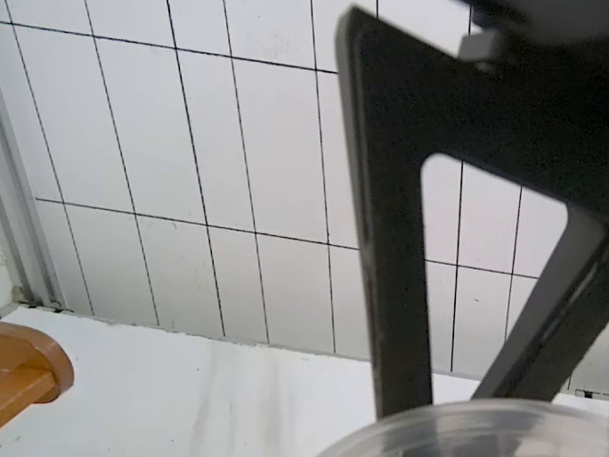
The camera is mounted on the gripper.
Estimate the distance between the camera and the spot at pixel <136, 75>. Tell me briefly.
0.679 metres, roughly.
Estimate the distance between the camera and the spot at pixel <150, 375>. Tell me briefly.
0.620 metres, roughly.
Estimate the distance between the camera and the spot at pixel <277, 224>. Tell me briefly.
0.671 metres, roughly.
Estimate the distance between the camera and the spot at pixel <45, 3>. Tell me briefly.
0.695 metres, roughly.
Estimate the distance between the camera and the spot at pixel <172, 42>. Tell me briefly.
0.659 metres, roughly.
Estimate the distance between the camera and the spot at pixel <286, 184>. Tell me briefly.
0.655 metres, roughly.
